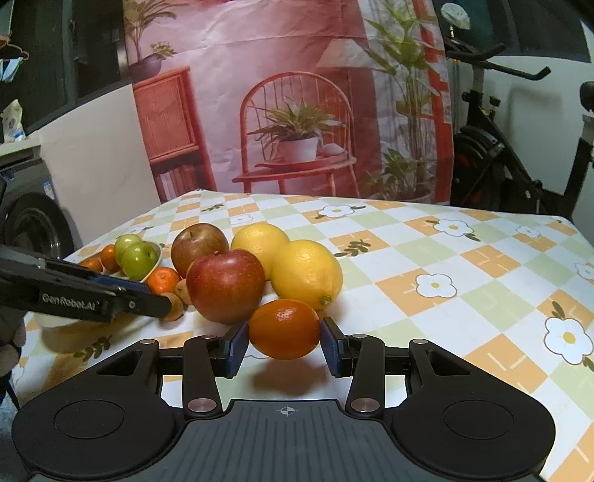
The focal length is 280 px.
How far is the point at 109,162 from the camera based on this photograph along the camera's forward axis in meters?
1.044

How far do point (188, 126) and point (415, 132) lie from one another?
0.872 metres

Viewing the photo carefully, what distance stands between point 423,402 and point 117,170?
1372 mm

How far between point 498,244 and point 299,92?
0.819 m

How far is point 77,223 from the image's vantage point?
1115 mm

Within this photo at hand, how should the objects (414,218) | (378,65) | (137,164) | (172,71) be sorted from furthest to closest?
(137,164), (378,65), (172,71), (414,218)

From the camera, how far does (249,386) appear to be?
167mm

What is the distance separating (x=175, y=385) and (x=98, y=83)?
1528mm

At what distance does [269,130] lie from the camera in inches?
34.44

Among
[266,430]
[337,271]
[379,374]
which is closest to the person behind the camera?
[266,430]

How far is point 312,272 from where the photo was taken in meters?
0.200

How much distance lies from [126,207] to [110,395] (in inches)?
52.76

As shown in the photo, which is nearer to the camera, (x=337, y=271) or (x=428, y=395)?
(x=428, y=395)

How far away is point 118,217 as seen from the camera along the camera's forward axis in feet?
3.829

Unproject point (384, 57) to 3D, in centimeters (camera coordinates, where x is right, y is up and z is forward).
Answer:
(38.1, 76.9, 79.7)

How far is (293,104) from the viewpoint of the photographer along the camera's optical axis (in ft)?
2.774

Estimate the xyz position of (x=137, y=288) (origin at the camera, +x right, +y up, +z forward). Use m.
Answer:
(-0.130, -0.026, 0.220)

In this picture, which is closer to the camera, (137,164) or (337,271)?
(337,271)

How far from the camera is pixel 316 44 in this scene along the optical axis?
747 mm

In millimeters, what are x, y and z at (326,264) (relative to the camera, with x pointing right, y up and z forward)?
(31, -4, 203)

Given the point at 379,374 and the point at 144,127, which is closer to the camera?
the point at 379,374

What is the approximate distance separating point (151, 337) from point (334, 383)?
0.535 ft

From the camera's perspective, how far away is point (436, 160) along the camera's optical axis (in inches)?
40.30
